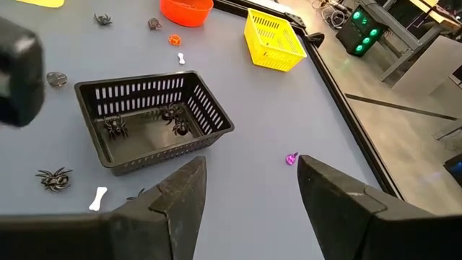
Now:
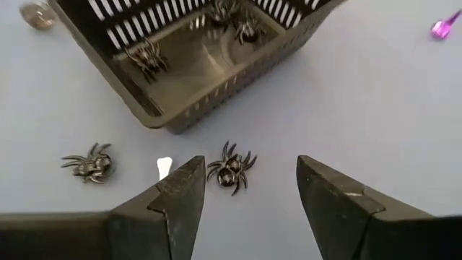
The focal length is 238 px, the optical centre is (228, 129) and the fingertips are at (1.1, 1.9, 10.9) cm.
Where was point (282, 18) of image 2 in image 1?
[203, 127]
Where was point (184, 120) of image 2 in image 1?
[123, 169]
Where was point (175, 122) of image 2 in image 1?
[117, 168]
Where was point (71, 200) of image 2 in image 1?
[32, 198]
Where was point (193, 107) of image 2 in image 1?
[131, 162]
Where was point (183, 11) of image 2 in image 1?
[148, 105]
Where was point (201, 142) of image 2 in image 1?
[128, 184]
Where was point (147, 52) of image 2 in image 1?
[116, 122]
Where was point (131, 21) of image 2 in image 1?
[114, 103]
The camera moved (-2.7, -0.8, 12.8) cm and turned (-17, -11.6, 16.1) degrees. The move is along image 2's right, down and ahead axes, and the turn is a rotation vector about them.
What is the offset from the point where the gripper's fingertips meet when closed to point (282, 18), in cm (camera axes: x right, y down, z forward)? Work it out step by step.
Match in image 1: (203, 127)
Lens distortion: small
Without the rotation = (203, 127) rotated by (17, 11.6, -16.1) degrees = (241, 55)
Disparity in x = 241 − 282 = -41 px
Pixels from centre = 241 − 228 = 13 px
Depth = (focal length × move right − pixels from centre × move ahead) ÷ disparity = (238 × (-2.7) − 13 × 12.8) ÷ (-41) = (-642.6 − 166.4) ÷ (-41) = -809 ÷ (-41) = 19.7 cm
Right of the camera = (x − centre x) × depth ÷ focal length = (282 − 228) × 19.7 ÷ 238 = 4.5 cm
Down from the camera = (y − centre y) × depth ÷ focal length = (18 − 129) × 19.7 ÷ 238 = -9.2 cm
From the fingertips = (right, down, depth) − fingertips = (4.5, -9.2, 19.7) − (1.1, 1.9, 10.9) = (3.4, -11.1, 8.8) cm
Would the fingertips close on that exact spot? no
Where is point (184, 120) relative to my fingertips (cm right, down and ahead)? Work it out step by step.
Match in image 1: (123, 169)
Lens distortion: small
Without the rotation = (123, 169) rotated by (17, 11.6, -16.1) degrees = (182, 117)
Disparity in y = 117 − 120 = -3 px, too small to triangulate
Depth by eye ≈ 13.7 cm
Right of the camera = (x − centre x) × depth ÷ focal length = (184 − 228) × 13.7 ÷ 238 = -2.5 cm
Down from the camera = (y − centre y) × depth ÷ focal length = (120 − 129) × 13.7 ÷ 238 = -0.5 cm
From the fingertips = (right, down, depth) − fingertips = (-2.5, -0.5, 13.7) − (1.1, 1.9, 10.9) = (-3.6, -2.4, 2.8) cm
Would the fingertips close on that exact spot? no
